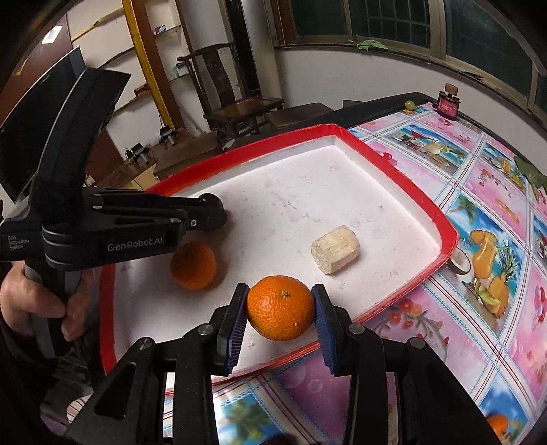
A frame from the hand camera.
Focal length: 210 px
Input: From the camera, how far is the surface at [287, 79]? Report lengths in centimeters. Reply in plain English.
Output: Seen from the camera, the surface at [287, 79] lies at a depth of 154.8 cm.
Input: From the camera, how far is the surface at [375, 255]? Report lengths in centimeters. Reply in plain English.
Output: Seen from the camera, the surface at [375, 255] lies at a depth of 15.7 cm.
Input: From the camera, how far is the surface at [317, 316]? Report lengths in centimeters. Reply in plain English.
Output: Seen from the camera, the surface at [317, 316] lies at a depth of 10.2 cm.
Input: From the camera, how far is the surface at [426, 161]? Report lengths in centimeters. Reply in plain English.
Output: Seen from the camera, the surface at [426, 161] lies at a depth of 22.8 cm.
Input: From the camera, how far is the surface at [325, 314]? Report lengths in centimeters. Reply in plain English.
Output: Seen from the camera, the surface at [325, 314] lies at a depth of 9.0 cm.
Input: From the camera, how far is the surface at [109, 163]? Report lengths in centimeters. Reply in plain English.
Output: Seen from the camera, the surface at [109, 163] lies at a depth of 135.1 cm.
